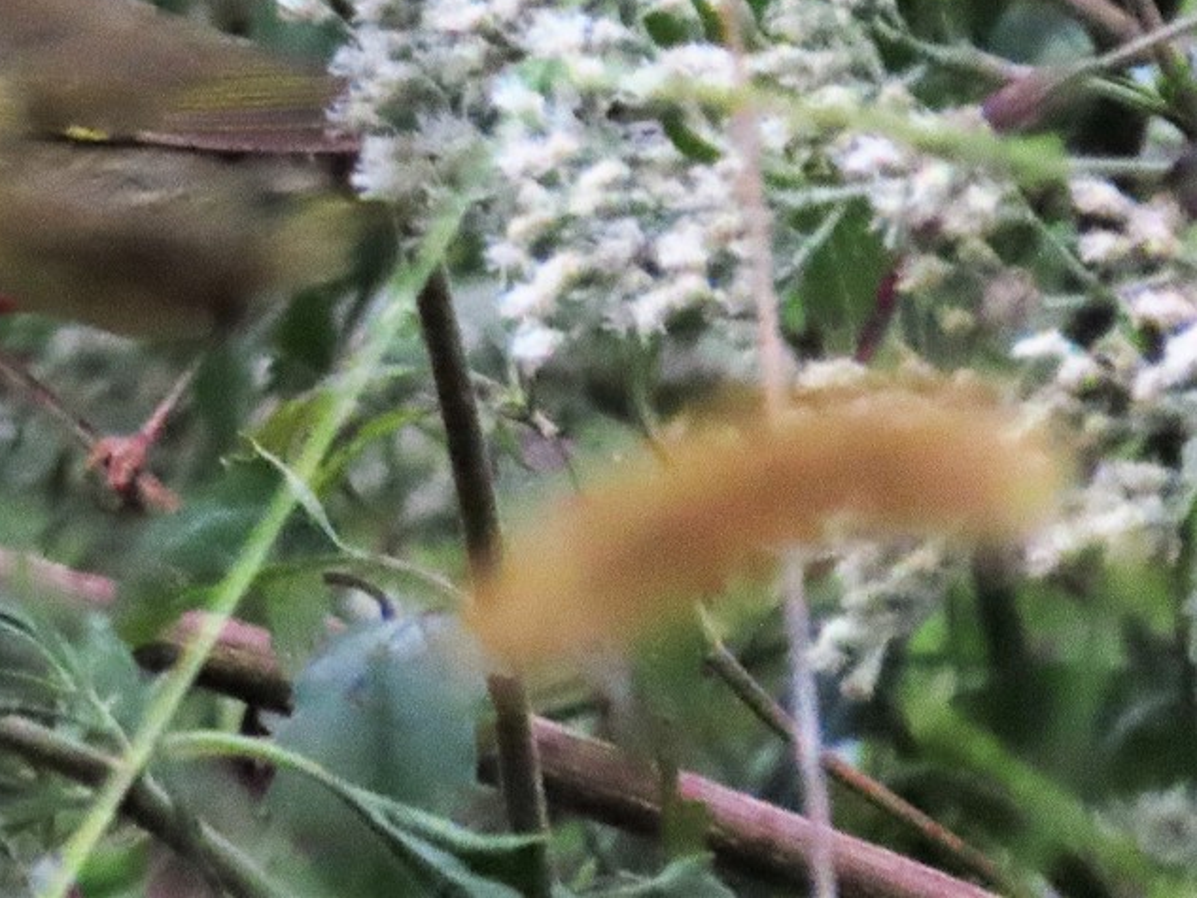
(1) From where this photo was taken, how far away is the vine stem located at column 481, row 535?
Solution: 56.3 cm
